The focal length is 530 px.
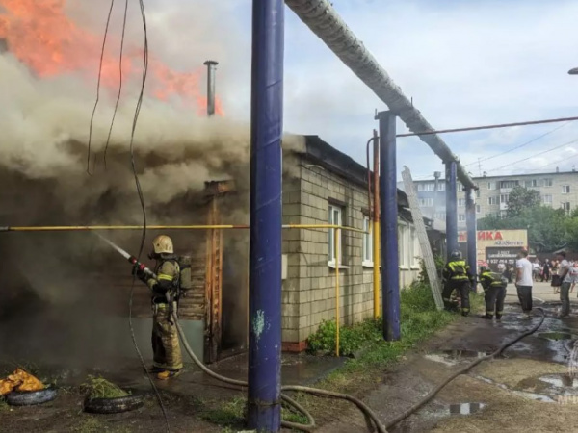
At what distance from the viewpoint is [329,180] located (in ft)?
31.7

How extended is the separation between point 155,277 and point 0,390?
6.82 ft

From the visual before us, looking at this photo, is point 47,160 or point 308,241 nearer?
point 47,160

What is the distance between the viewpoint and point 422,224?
46.5 ft

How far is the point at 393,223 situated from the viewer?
9435mm

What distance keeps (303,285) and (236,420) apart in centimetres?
364

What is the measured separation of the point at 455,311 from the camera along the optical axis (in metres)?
14.2

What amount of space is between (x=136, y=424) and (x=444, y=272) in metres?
11.0

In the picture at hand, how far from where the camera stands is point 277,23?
15.8 feet

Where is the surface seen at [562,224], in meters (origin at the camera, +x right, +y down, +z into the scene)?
(30.11, 0.90, 59.43)

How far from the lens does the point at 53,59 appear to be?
655cm

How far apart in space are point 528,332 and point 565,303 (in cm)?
429

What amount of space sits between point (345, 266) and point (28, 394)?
6221 mm

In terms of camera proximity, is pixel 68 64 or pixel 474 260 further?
pixel 474 260

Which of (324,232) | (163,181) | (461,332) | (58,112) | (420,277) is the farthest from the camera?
(420,277)

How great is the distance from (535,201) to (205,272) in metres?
68.2

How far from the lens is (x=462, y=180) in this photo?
1906cm

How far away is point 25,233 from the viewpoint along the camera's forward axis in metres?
8.09

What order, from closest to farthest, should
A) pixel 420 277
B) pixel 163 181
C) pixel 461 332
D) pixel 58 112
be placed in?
pixel 58 112 < pixel 163 181 < pixel 461 332 < pixel 420 277

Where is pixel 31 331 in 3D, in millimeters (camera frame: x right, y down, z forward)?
(-4234, 1891, 8453)

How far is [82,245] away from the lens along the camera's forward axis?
8137mm

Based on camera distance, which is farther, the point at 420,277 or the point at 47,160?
the point at 420,277

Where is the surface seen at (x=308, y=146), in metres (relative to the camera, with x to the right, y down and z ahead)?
(0.31, -1.11, 8.39)
